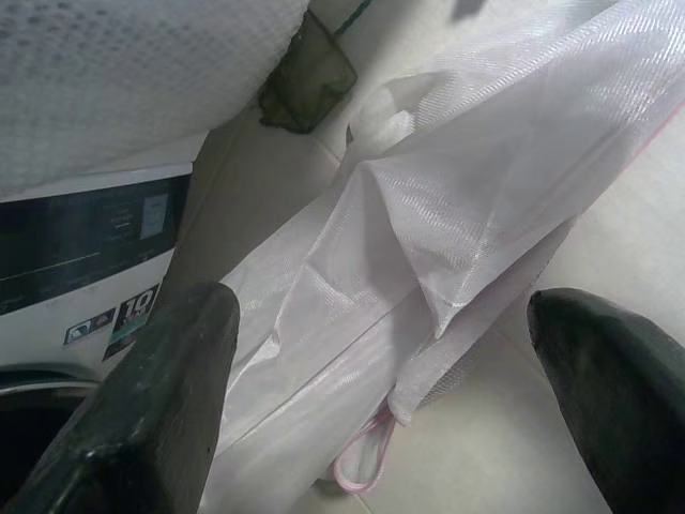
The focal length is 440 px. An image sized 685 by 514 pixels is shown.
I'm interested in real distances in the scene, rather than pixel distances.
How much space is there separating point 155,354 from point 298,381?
0.314 meters

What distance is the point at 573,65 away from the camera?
0.246m

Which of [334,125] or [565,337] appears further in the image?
[334,125]

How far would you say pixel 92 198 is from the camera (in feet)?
0.980

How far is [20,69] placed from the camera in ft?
0.550

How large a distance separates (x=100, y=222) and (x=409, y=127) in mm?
253

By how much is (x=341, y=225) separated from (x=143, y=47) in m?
0.162

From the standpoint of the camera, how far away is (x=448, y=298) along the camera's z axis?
25.8 centimetres

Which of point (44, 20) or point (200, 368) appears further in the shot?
point (44, 20)

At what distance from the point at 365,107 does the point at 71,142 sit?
10.12 inches

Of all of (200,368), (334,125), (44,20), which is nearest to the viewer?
(200,368)

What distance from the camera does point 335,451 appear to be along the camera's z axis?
391 mm

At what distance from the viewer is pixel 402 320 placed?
33.3cm

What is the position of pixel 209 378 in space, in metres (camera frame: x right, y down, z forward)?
(-0.025, 0.022, 0.077)

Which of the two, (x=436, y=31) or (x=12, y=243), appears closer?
(x=12, y=243)

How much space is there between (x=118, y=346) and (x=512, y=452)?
1.287 ft

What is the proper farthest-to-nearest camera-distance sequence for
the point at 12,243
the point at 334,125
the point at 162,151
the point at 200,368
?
the point at 334,125 > the point at 162,151 > the point at 12,243 > the point at 200,368

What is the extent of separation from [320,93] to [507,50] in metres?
0.188

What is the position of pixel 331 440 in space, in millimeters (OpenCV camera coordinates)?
(-14, 161, 379)

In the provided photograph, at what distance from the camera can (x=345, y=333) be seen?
34.4 cm

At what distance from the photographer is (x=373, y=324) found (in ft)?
1.107

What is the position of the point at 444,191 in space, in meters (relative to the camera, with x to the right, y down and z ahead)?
(0.057, -0.037, 0.256)

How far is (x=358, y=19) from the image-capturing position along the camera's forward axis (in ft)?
1.341
